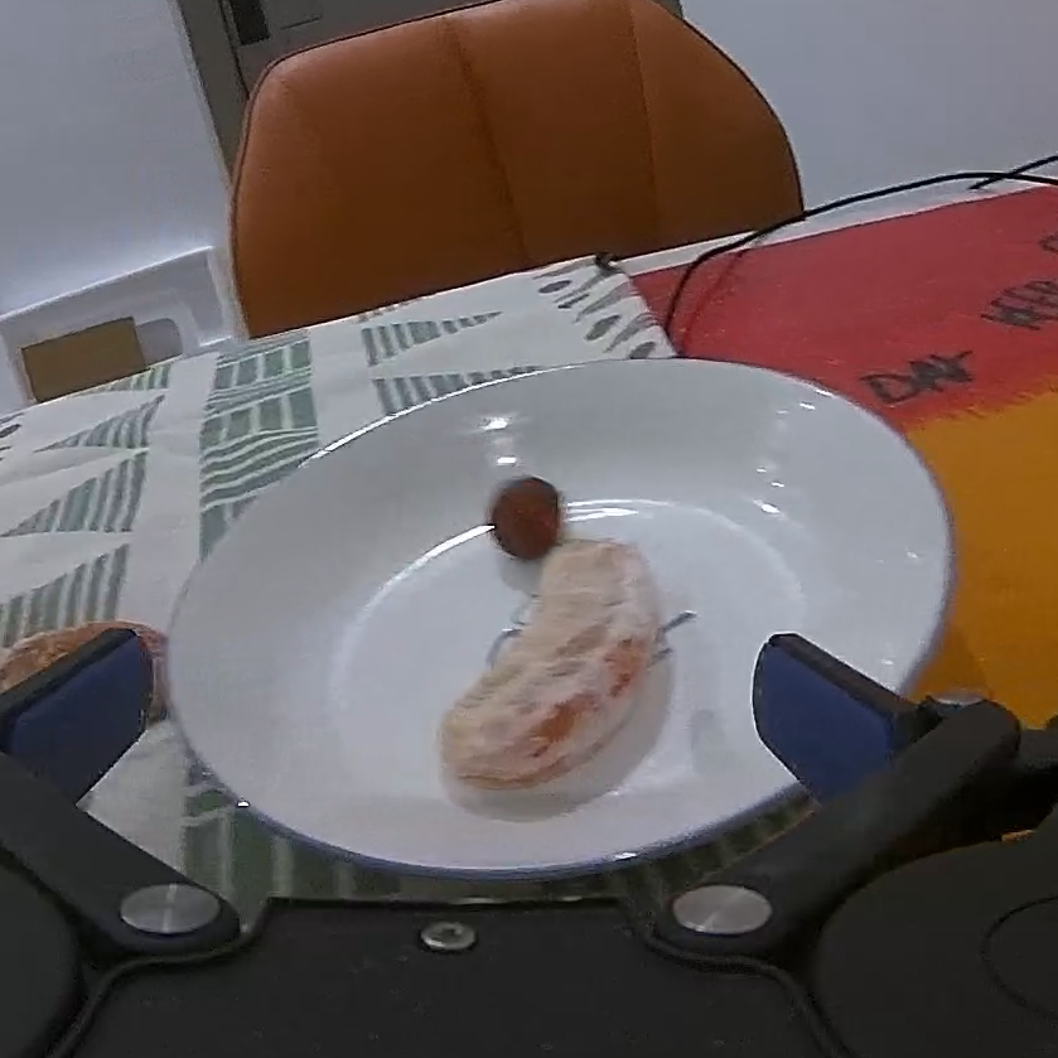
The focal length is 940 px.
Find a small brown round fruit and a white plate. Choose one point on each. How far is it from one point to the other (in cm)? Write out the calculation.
Small brown round fruit: pixel (523, 515), depth ≈ 28.3 cm
White plate: pixel (798, 438), depth ≈ 26.6 cm
Gap across the image ≈ 8.4 cm
Depth gap = 28.3 − 26.6 = 1.7 cm
Straight-line distance = √(gap across the image² + depth gap²) = √(8.4² + 1.7²) = 8.6 cm
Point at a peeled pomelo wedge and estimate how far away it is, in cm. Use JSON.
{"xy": [555, 685], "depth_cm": 21.1}
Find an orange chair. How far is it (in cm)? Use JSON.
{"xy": [516, 149], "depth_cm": 78.8}
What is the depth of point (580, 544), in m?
0.267
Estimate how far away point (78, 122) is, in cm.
158.2
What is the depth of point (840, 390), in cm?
35.5
